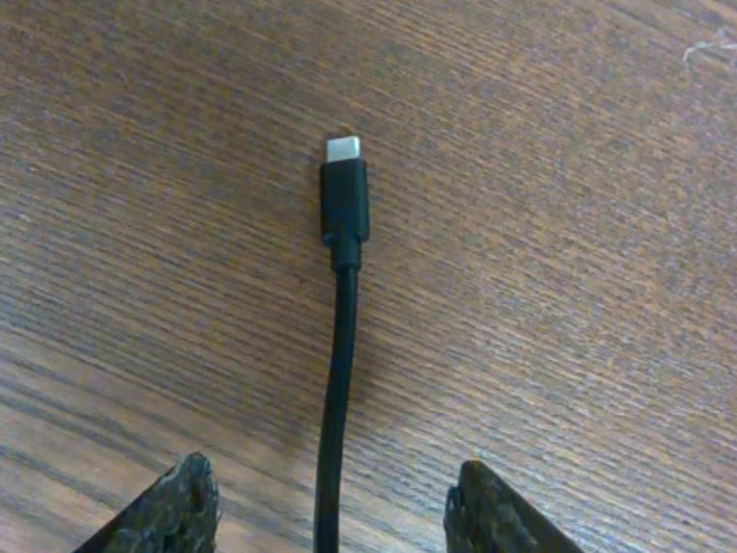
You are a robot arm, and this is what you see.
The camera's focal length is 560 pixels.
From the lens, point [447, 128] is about 13.9 cm away.
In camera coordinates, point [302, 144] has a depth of 13.5 cm.
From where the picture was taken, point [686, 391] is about 13.9 cm away.
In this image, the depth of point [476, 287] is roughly 13.6 cm.
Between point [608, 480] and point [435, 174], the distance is 8.4 cm.
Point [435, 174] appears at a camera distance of 13.8 cm.
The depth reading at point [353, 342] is 13.1 cm.
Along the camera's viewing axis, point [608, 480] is 13.4 cm out.
